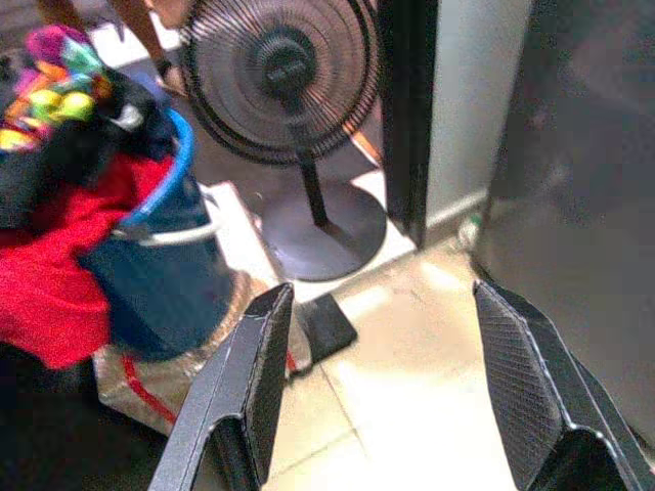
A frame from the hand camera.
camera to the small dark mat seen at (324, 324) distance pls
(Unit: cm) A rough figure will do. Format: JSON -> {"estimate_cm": 92}
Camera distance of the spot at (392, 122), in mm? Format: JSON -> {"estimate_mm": 814}
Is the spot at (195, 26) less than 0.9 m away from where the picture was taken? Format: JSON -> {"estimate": true}
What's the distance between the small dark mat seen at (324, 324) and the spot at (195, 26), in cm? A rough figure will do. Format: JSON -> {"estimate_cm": 62}
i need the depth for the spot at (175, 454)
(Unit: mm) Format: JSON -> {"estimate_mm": 64}
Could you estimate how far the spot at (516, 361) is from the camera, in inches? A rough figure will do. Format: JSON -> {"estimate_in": 3}
